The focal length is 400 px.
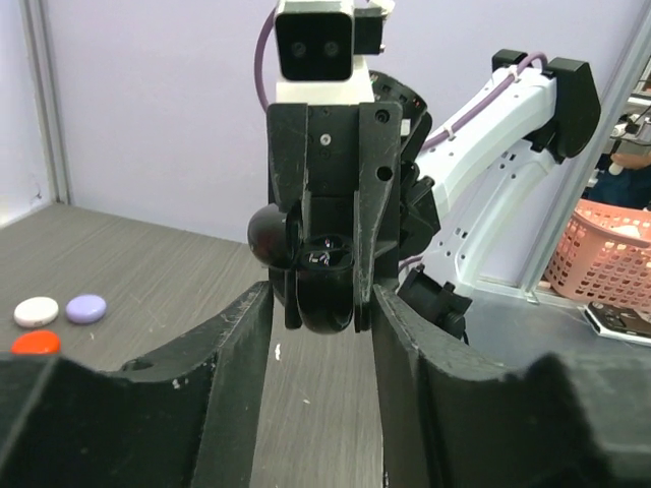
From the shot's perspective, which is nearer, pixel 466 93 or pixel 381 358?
pixel 381 358

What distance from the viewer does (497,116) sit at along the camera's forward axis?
379 mm

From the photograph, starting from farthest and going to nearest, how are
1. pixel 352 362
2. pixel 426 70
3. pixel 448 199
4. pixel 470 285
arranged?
pixel 426 70 → pixel 352 362 → pixel 470 285 → pixel 448 199

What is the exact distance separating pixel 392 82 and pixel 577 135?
26.4 cm

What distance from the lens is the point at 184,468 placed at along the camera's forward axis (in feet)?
0.218

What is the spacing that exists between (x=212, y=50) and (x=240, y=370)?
736 mm

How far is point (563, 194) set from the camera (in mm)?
722

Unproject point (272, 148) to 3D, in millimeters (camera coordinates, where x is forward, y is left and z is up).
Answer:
(205, 28, 50)

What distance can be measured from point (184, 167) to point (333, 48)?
660 millimetres

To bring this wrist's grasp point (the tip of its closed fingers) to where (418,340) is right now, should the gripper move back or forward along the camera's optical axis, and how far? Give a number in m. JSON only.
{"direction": "back", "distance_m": 0.059}

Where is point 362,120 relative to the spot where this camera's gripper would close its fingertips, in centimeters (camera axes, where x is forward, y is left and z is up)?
(5.7, -2.1, 8.2)

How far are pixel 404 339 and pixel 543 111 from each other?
15.78 inches

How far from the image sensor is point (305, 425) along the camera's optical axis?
460 mm

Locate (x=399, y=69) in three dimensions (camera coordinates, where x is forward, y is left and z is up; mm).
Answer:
(679, -126, 301)

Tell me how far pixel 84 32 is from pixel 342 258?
82.8cm

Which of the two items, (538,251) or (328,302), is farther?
(538,251)

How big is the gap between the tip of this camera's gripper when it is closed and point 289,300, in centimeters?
1.3

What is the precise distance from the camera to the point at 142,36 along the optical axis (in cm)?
70.8

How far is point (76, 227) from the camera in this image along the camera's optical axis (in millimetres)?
758

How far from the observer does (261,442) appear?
43.2 cm

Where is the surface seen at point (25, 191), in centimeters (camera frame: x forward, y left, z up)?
(78.4, 59.6, 10.7)

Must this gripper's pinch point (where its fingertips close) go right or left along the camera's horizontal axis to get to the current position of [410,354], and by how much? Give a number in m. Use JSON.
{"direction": "right", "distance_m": 0.020}

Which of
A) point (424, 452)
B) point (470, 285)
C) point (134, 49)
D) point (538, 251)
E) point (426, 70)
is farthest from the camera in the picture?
point (538, 251)

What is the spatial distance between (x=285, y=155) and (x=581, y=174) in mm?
690

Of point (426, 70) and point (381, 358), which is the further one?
point (426, 70)

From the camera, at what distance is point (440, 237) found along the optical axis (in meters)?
0.508

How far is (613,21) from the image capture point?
60.5cm
